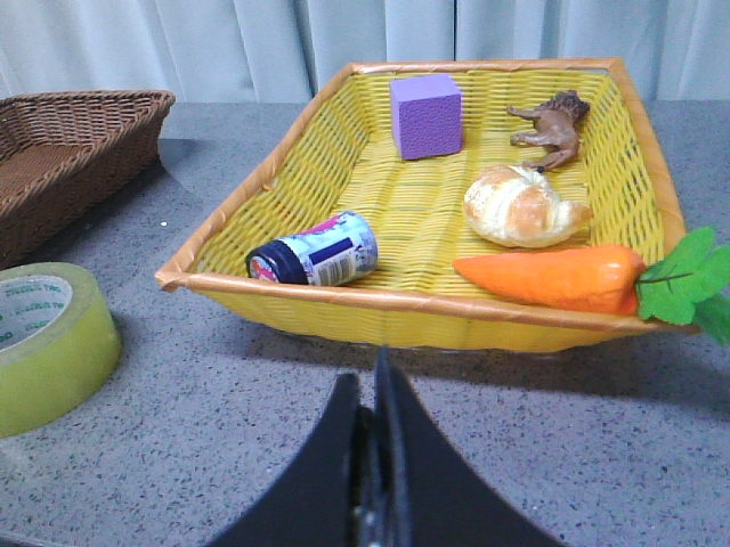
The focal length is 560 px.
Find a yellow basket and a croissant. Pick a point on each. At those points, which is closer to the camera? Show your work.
Yellow basket: pixel (343, 298), depth ≈ 29.8 cm
Croissant: pixel (518, 206), depth ≈ 40.0 cm
Comparison: 29.8 < 40.0
Closer: yellow basket
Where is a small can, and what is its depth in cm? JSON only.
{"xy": [315, 251], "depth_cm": 36.3}
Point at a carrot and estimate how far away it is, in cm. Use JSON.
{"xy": [549, 279], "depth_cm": 31.7}
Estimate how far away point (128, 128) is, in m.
0.56
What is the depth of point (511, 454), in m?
0.29
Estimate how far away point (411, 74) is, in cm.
59.2
